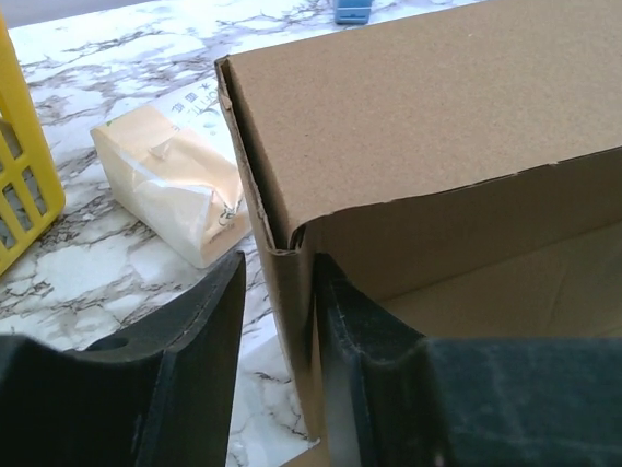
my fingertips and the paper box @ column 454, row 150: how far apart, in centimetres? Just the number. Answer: 7.2
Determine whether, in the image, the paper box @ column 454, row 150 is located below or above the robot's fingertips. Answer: above
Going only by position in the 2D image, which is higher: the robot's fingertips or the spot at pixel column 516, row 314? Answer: the robot's fingertips
